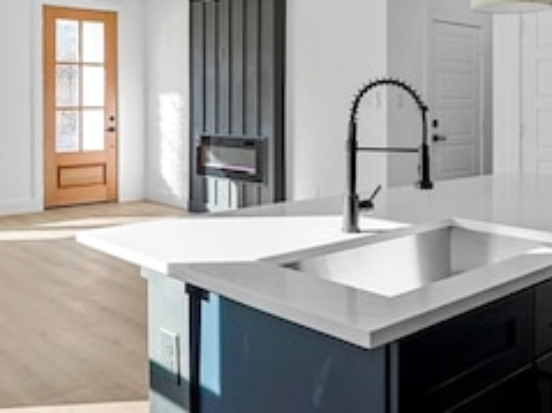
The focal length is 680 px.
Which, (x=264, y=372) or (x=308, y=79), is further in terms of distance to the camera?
(x=308, y=79)

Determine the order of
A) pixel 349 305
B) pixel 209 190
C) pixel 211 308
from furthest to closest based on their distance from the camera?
1. pixel 209 190
2. pixel 211 308
3. pixel 349 305

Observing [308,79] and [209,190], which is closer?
[308,79]

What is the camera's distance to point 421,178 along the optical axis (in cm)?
232

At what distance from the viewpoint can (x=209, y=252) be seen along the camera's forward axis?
184 centimetres

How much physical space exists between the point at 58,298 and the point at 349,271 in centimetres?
337

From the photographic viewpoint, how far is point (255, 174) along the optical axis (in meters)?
6.90

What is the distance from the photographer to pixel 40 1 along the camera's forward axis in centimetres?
820

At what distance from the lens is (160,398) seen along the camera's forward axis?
192cm

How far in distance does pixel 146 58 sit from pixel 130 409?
6.61 m

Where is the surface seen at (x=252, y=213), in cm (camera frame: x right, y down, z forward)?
(-7, 1, 239)

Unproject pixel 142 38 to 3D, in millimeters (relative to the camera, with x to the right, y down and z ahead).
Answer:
(-1731, -2258, 9052)

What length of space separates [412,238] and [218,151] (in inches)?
217

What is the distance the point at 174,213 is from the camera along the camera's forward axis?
835 cm

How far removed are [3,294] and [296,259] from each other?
3788 mm

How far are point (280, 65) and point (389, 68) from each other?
1368 mm

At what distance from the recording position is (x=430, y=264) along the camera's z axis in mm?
2187

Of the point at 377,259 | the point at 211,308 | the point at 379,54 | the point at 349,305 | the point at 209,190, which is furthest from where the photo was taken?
the point at 209,190

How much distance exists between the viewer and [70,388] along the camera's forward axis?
349 centimetres

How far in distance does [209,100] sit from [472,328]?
6416mm

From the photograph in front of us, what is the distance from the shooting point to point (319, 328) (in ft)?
4.41

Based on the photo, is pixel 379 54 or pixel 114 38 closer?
pixel 379 54

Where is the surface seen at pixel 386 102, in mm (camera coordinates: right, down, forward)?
(953, -892, 5636)
